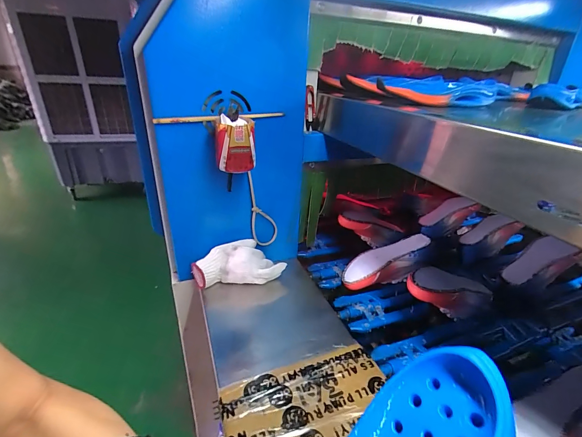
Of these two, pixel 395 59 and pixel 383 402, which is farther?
pixel 395 59

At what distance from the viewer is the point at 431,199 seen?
1.028 meters

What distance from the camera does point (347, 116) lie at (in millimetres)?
582

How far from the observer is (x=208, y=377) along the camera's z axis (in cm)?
87.2

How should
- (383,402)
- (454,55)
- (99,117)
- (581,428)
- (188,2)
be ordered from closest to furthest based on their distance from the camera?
(383,402) < (581,428) < (188,2) < (454,55) < (99,117)

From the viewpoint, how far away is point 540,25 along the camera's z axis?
0.764 meters

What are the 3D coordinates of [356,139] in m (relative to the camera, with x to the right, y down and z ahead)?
(0.135, -0.162, 0.619)

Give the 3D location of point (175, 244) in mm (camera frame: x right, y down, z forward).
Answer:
(-248, 56, 667)

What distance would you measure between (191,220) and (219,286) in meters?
0.154

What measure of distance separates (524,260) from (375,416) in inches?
26.83

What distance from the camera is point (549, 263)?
0.683 meters

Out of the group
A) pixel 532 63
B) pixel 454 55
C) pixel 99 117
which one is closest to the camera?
pixel 454 55

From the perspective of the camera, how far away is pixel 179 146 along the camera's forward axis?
22.20 inches

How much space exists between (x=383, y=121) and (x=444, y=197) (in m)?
0.584

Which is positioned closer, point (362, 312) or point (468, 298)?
point (468, 298)

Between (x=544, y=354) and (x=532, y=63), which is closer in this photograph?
(x=544, y=354)

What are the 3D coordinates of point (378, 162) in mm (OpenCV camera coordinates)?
(214, -137, 738)

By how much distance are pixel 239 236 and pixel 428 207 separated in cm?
69.7

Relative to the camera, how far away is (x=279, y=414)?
42.0 cm

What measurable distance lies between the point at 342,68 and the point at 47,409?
2.866ft

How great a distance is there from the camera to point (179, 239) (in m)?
0.668

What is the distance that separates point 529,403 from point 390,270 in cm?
33.6

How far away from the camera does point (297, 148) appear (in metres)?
0.651
